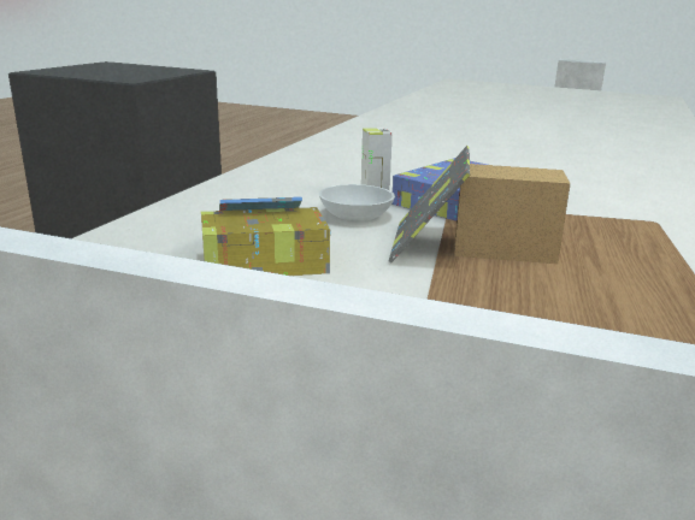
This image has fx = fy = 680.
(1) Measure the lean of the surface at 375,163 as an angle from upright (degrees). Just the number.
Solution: 0
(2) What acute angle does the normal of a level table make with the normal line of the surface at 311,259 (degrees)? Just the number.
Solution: 90
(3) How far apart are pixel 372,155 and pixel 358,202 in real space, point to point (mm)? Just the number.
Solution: 67
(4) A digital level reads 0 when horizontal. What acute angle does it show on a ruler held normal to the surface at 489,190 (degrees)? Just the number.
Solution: 0
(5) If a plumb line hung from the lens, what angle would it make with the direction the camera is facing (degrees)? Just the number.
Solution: 69
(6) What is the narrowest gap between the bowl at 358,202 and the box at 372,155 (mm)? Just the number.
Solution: 23
